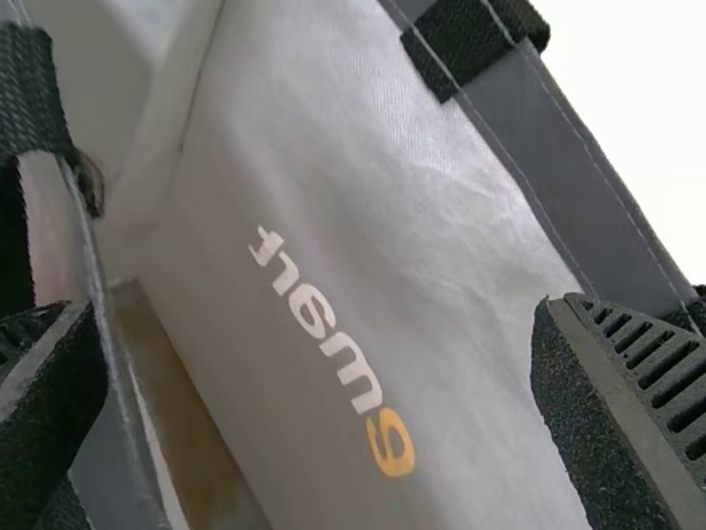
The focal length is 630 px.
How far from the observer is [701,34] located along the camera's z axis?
1.443 ft

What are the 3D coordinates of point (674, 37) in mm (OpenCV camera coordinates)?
(235, -166, 455)

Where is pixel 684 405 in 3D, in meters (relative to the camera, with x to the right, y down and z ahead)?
(0.043, 0.018, 0.080)

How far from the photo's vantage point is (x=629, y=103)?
497mm

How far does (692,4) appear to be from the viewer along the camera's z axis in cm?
43.9

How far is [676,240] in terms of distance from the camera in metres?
0.502

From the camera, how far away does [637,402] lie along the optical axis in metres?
0.082

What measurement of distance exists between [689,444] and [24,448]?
0.282 feet

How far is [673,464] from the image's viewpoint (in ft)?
0.234

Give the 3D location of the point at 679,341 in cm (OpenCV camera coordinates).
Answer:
(4.8, 1.1, 9.1)

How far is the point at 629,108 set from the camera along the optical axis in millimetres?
498

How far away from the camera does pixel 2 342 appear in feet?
0.316

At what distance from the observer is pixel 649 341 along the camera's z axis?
9.3 centimetres
